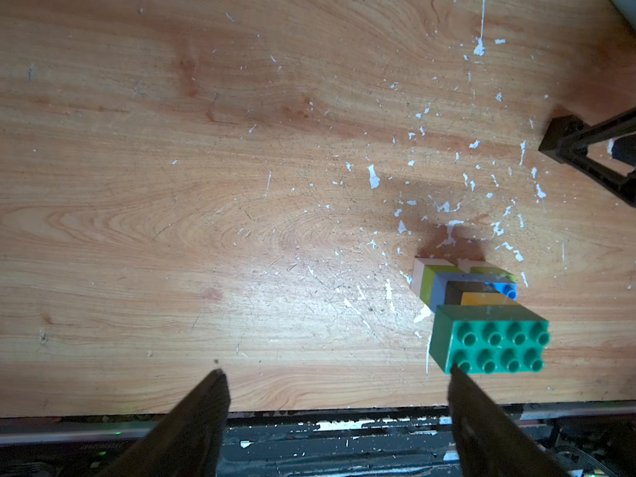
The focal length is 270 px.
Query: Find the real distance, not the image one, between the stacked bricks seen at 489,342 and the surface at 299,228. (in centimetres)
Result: 16.1 centimetres.
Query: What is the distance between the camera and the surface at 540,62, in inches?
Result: 9.0 inches.
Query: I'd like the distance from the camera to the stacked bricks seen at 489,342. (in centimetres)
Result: 14.4 centimetres.
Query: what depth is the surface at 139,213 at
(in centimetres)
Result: 22.7 centimetres.
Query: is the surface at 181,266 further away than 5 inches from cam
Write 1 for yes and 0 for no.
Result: 1
